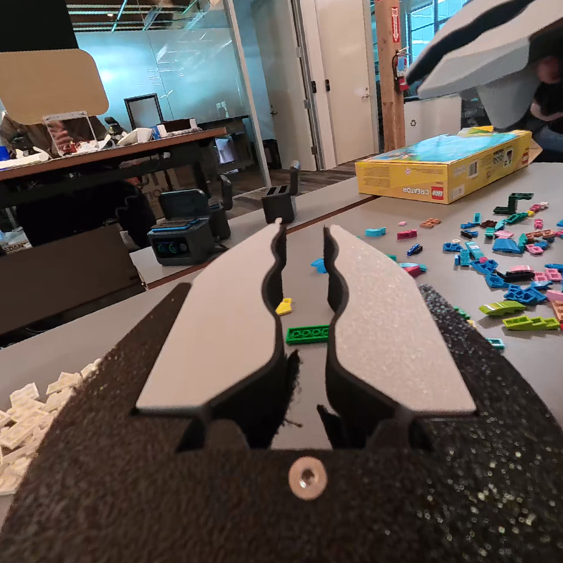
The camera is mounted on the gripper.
Which is nearest the camera out of pixel [258, 239] and pixel [26, 397]?
pixel [258, 239]
I want the one farther from the camera, pixel [95, 239] or pixel [470, 410].
pixel [95, 239]
How far is pixel [128, 76] from where the picture was taken, in cm? No need to be exact.
315 centimeters
Find the depth of pixel [433, 460]. (in cm) No need to be exact.
5 centimeters
